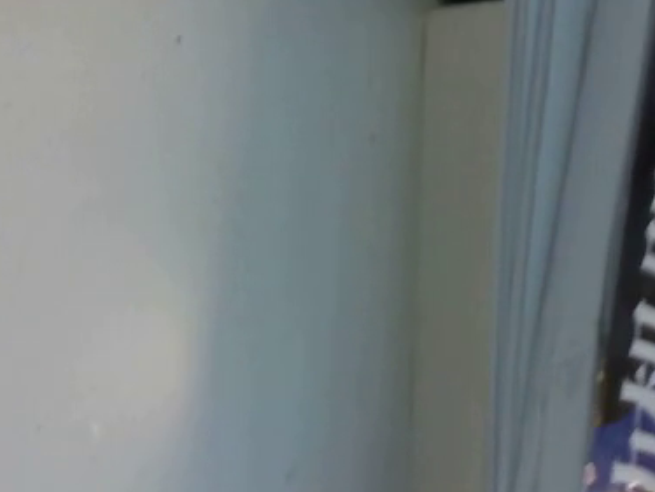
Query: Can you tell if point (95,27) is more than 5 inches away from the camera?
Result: yes
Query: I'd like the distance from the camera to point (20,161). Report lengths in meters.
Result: Around 0.202 meters.
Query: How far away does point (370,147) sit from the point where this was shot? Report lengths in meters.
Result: The camera is 0.271 meters from point (370,147).
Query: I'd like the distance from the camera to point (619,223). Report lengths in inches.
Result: Looks like 9.0 inches.
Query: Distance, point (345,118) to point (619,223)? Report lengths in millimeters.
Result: Looks like 75 millimeters.
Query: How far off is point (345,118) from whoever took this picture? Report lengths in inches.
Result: The camera is 10.4 inches from point (345,118).
